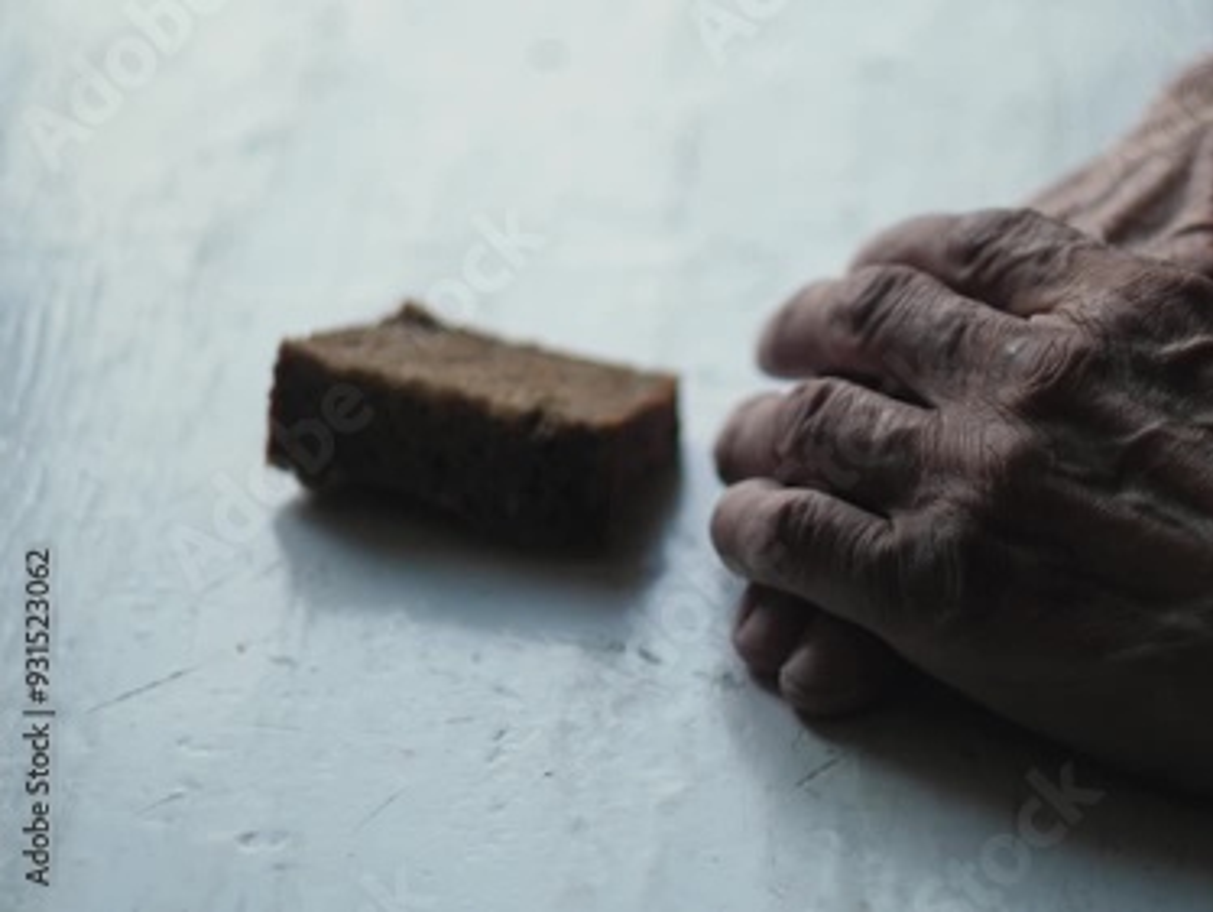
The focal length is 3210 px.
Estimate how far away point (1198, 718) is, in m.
0.558
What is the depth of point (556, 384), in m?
0.640
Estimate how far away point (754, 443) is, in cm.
63.6
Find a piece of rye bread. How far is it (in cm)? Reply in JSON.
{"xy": [471, 426], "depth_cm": 62.5}
